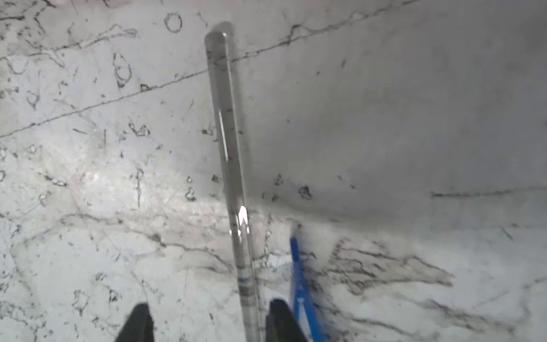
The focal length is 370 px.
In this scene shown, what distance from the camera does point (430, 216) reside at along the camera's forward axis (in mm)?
131

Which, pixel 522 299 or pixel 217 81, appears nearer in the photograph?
pixel 217 81

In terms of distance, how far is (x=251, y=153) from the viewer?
0.394 feet

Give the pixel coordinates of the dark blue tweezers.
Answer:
(301,284)

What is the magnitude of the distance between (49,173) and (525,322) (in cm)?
16.6

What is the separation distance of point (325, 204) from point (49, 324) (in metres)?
0.118

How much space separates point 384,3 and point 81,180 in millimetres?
110

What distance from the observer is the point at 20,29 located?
10.1 cm

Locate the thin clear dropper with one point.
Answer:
(229, 141)

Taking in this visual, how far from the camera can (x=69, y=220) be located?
0.420ft

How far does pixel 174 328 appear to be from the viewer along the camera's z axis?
146 millimetres

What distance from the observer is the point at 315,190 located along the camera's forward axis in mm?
126

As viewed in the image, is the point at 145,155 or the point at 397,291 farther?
the point at 397,291

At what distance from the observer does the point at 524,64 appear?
11.4 cm

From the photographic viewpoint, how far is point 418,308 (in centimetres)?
14.3

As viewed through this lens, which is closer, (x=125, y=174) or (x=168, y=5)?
(x=168, y=5)

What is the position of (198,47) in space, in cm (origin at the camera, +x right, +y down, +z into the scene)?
(-2.3, -3.5, 10.7)

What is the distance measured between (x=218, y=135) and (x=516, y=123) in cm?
8.6

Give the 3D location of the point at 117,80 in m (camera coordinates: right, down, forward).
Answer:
(-0.050, -0.027, 0.109)
